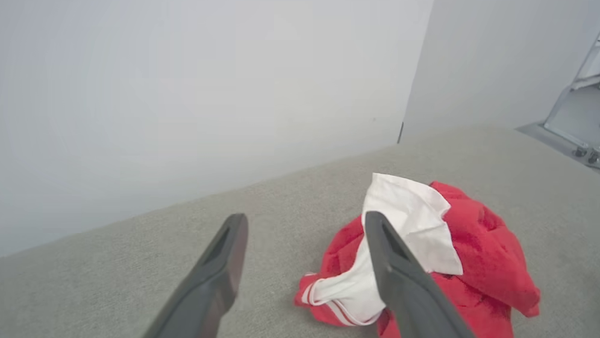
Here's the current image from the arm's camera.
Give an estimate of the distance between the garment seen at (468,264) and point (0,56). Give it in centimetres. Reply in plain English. Taking depth into account, the garment seen at (468,264) and point (0,56) are 54.4 centimetres apart.
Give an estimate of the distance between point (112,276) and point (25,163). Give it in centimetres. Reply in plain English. Taking depth into account, point (112,276) and point (25,163) are 24.9 centimetres apart.
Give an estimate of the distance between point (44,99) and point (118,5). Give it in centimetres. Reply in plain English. Taking depth into account, point (44,99) and point (118,5) are 16.1 centimetres apart.
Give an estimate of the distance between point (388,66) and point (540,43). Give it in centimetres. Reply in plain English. Taking depth into account, point (388,66) and point (540,43) are 60.2 centimetres apart.
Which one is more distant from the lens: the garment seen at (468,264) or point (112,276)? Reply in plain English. Depth comparison of the garment seen at (468,264) and point (112,276): the farther is point (112,276).
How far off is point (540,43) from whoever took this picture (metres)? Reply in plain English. In this image, the depth of point (540,43) is roughly 0.836 metres.
